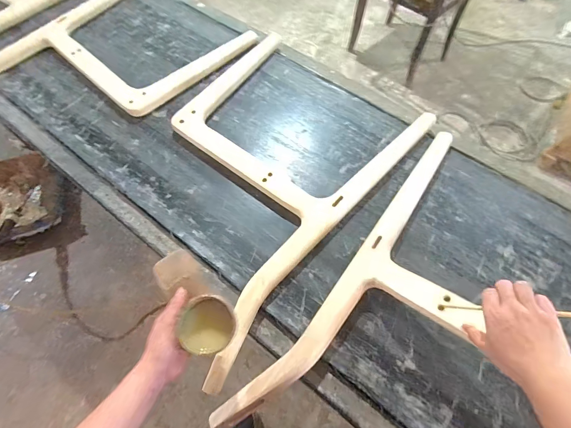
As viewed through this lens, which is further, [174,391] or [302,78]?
[174,391]

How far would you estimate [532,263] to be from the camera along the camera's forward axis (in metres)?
0.67

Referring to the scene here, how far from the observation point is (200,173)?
0.77 meters

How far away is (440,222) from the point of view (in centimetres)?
71.1

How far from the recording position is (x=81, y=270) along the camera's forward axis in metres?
1.39

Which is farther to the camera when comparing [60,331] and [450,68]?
[450,68]

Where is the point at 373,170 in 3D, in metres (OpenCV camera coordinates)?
(0.200, -0.098, 0.750)

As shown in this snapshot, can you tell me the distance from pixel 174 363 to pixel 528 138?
6.245ft

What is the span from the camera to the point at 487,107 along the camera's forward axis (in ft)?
6.00

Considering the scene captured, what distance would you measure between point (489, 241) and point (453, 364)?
270 millimetres

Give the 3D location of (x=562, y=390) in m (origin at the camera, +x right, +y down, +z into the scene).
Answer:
(0.274, 0.175, 0.326)

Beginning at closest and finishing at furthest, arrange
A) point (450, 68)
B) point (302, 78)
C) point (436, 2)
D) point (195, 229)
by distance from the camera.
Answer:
point (195, 229), point (302, 78), point (436, 2), point (450, 68)

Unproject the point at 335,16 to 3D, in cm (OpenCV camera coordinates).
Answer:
(34.8, -138.7, 230.1)

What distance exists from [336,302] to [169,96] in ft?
2.19

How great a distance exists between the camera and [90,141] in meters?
0.80

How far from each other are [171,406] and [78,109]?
3.219 ft

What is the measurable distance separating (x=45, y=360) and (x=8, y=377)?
0.12 m

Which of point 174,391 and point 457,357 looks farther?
point 174,391

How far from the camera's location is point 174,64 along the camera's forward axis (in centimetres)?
93.3

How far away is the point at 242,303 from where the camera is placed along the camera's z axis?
1.993 ft

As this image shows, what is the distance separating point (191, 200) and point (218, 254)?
0.15 meters

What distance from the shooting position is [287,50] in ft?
3.18

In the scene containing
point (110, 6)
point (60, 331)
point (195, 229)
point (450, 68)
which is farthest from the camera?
point (450, 68)
